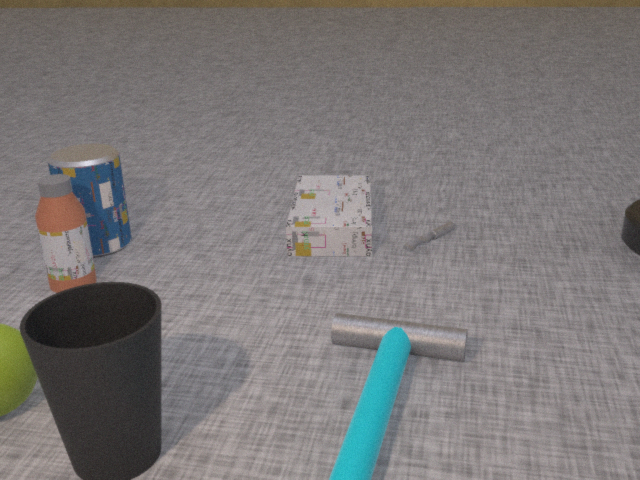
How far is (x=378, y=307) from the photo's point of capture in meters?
0.657

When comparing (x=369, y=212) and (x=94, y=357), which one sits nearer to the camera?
(x=94, y=357)

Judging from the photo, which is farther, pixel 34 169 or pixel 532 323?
pixel 34 169

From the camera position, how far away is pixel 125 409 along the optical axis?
1.416 feet

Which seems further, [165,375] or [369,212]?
[369,212]

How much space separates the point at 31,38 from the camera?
7.584ft

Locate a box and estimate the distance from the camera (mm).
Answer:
[330, 216], 768 mm

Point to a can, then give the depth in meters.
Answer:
(97, 193), 0.740 meters

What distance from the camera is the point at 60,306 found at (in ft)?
1.522

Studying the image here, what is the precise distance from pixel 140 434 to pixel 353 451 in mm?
136

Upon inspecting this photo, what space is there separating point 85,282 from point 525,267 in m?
0.447

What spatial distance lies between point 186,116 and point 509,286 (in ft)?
2.699

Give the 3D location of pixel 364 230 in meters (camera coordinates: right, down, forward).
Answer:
(0.047, -0.010, 0.744)

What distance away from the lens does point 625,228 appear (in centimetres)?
76.2

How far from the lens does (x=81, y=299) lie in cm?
47.2

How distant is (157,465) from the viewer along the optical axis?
472mm

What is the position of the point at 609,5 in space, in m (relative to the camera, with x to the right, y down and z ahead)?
(1.124, -0.910, 2.726)

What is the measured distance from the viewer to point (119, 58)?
1924mm

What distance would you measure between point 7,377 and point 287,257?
332 millimetres
